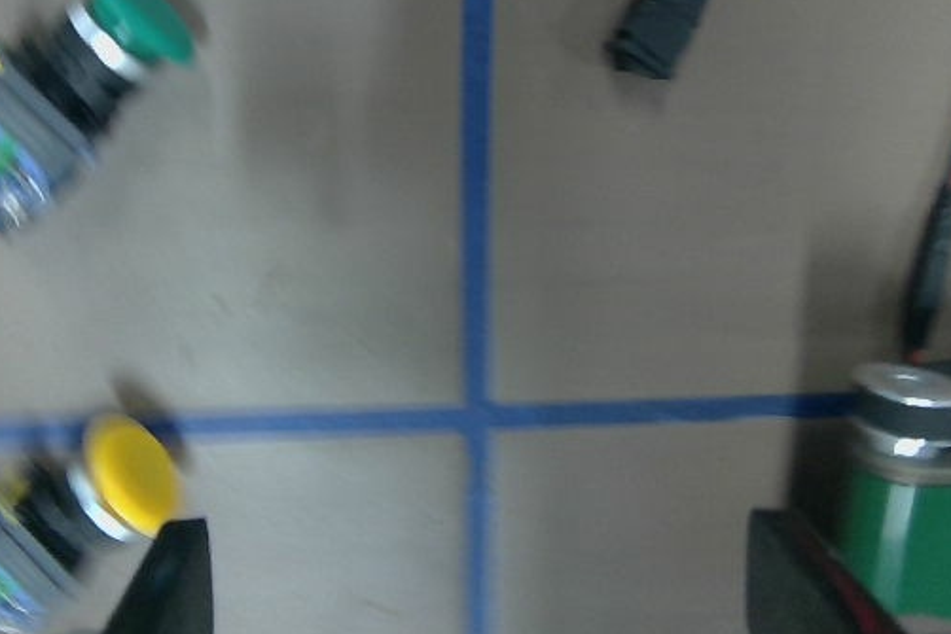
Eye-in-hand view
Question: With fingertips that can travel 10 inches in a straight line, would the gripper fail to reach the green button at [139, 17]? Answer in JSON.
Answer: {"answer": false}

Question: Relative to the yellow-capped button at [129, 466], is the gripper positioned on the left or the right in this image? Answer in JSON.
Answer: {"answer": "right"}

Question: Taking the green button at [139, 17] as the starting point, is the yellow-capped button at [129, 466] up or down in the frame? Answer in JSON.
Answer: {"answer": "down"}

